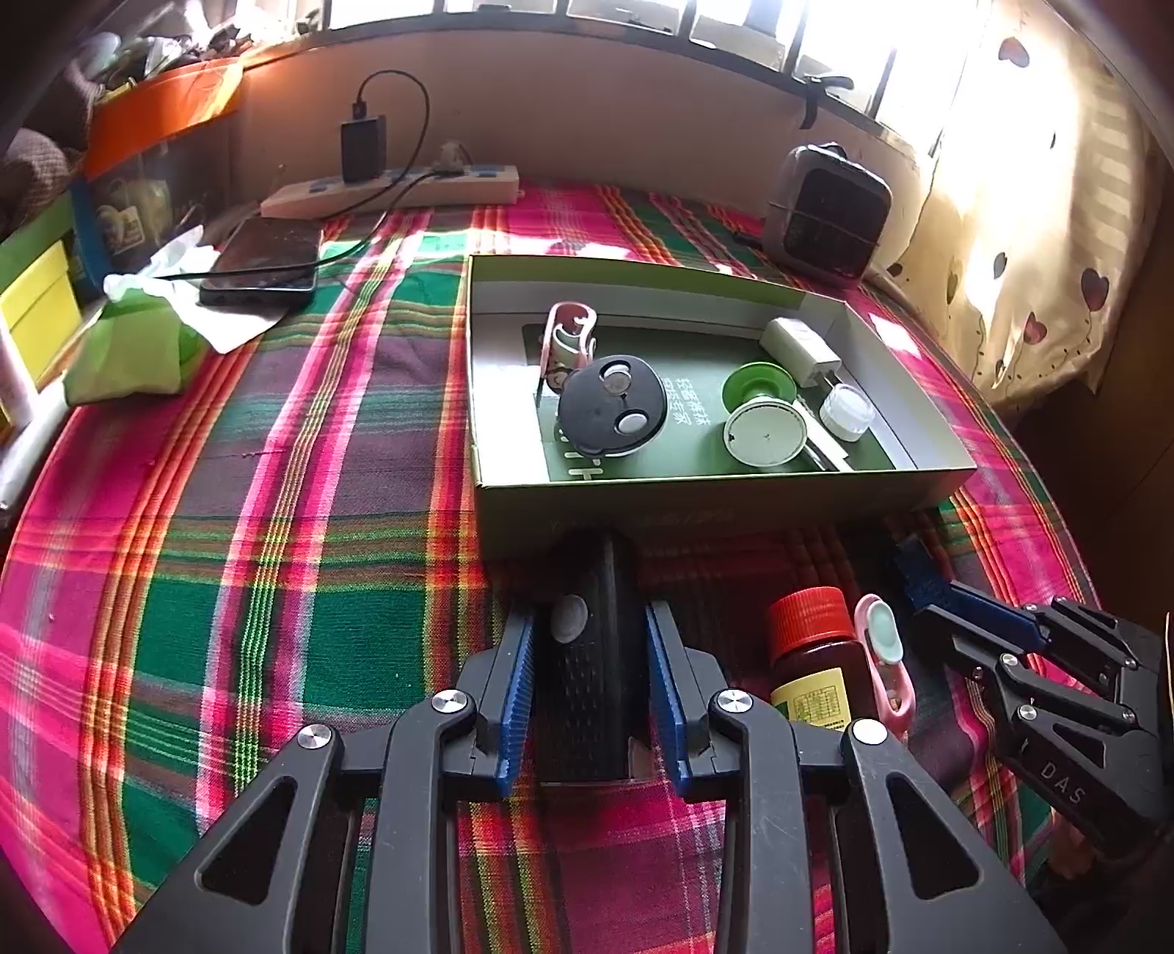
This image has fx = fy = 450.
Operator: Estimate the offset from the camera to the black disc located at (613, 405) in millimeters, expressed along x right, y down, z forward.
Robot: (10, -34, 162)
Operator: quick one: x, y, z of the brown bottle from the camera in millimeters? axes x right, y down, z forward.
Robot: (63, 47, 103)
